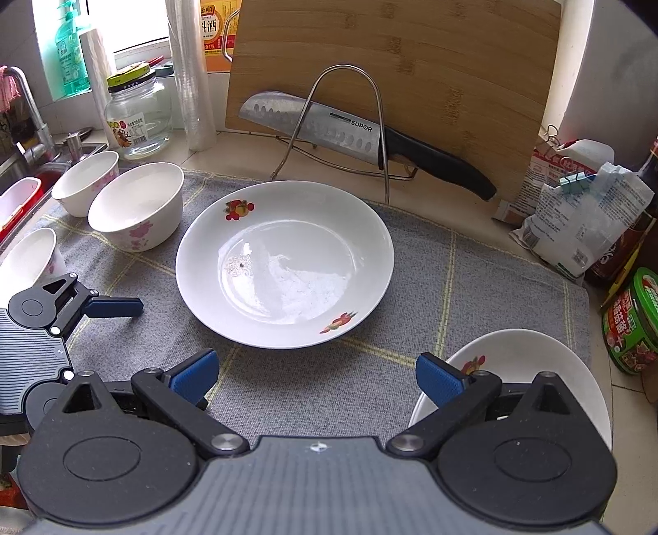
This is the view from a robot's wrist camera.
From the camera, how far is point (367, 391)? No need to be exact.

0.21 m.

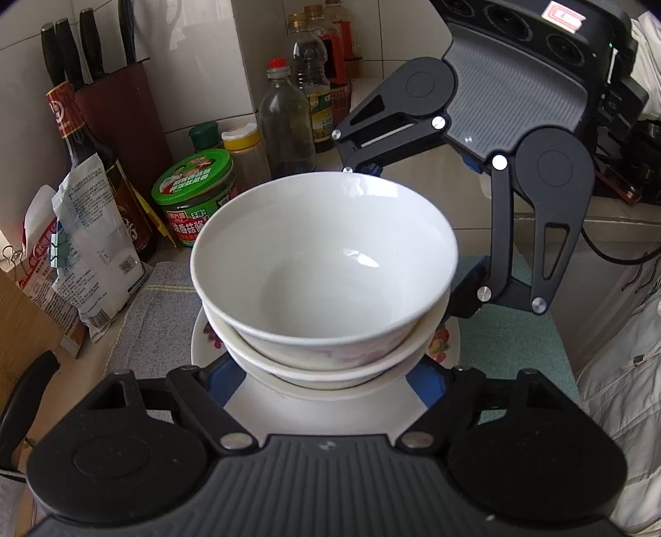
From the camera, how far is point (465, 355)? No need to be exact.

0.22 m.

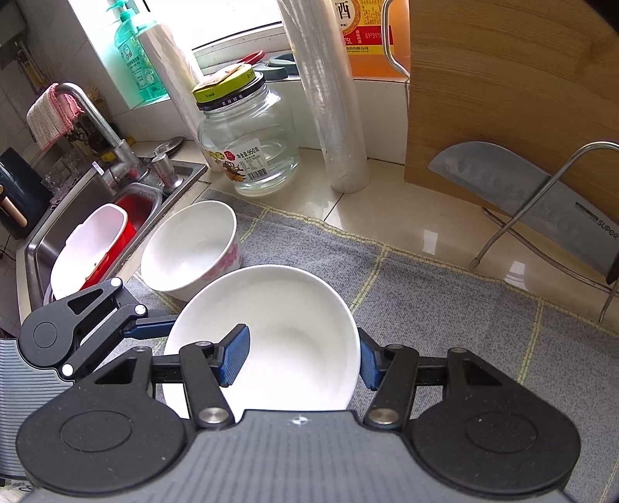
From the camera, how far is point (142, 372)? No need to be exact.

0.07 m.

